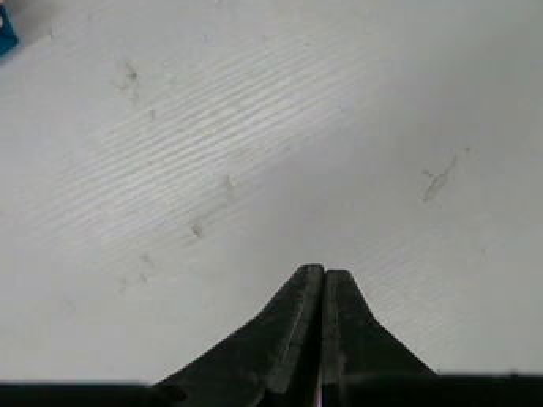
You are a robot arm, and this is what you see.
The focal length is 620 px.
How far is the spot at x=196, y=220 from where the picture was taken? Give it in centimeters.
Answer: 33 centimeters.
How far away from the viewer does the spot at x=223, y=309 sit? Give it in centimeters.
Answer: 34 centimeters.
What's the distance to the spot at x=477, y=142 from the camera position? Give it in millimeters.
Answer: 326 millimeters.
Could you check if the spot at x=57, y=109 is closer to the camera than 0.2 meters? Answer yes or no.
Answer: No.
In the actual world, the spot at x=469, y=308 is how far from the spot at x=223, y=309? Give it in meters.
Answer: 0.14 meters.
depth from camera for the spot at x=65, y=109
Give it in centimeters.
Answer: 33 centimeters.
